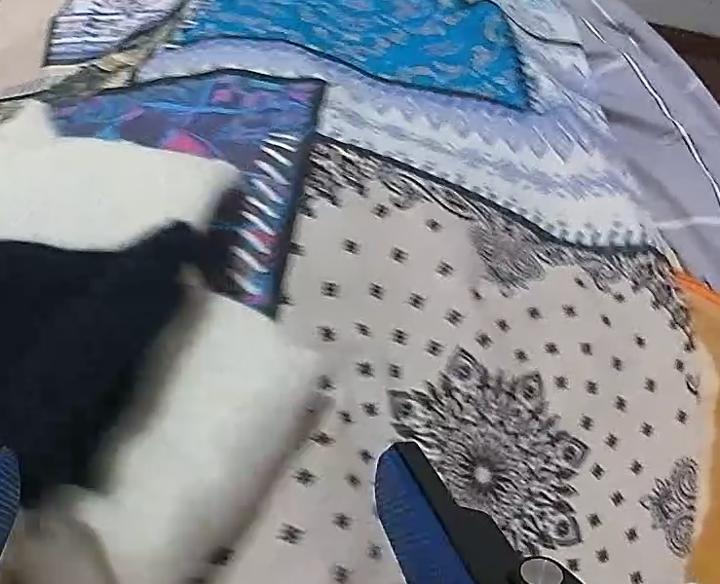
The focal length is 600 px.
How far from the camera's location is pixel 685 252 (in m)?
0.376

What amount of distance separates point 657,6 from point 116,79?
5.253 feet

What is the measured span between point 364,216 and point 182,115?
4.83 inches

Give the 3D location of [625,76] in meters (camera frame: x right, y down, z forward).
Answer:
(0.231, -0.173, 0.446)

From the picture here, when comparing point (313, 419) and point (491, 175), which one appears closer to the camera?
point (313, 419)

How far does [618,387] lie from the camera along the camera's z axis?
277mm

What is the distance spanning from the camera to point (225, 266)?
240mm

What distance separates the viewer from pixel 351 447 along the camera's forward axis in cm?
22.0

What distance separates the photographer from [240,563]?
0.164 meters

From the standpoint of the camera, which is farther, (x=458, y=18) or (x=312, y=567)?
(x=458, y=18)

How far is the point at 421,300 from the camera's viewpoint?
0.898 ft

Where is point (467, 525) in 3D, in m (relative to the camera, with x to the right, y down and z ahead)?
(0.019, 0.036, 0.090)

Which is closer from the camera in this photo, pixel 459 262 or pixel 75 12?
pixel 459 262

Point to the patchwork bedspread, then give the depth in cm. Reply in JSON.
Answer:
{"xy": [495, 341], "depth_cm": 27.5}

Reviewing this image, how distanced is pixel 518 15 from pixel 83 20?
1.329ft

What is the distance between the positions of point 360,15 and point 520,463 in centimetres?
36.1

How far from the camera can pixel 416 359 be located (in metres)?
0.264

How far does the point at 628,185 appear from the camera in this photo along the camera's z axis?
361mm
